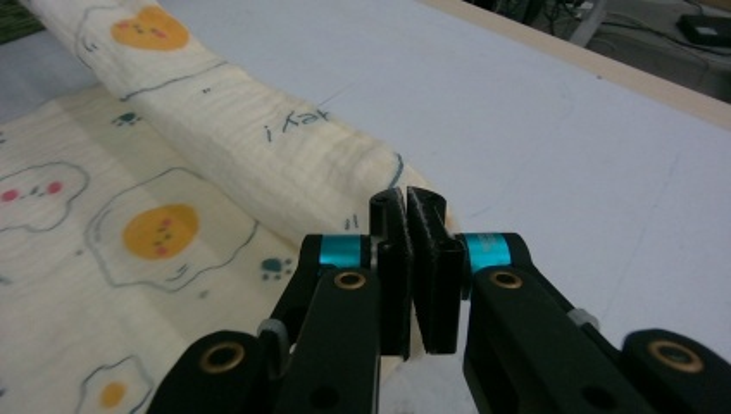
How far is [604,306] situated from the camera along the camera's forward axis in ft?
0.579

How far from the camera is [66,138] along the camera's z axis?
0.769 ft

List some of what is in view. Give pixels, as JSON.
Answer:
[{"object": "cream cloth", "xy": [259, 145]}]

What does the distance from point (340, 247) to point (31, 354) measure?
0.530 feet

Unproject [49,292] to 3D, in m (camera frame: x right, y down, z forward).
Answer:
(-0.147, 0.040, 0.173)

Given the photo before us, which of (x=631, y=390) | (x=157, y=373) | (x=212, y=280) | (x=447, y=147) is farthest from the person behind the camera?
(x=447, y=147)

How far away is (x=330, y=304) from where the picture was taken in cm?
6.3

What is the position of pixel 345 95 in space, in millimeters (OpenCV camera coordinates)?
(-14, -79, 268)

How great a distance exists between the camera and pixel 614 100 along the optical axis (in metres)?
0.273

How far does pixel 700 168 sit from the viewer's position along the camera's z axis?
0.767ft

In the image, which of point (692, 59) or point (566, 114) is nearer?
point (566, 114)

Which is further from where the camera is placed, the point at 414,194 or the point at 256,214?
the point at 256,214

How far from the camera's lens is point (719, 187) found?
0.736ft

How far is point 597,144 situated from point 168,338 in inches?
10.63

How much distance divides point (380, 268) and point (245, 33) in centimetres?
30.4

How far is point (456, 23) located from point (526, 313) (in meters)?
0.335

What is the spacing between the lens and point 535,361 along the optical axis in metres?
0.051

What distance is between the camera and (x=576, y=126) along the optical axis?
25.4 cm
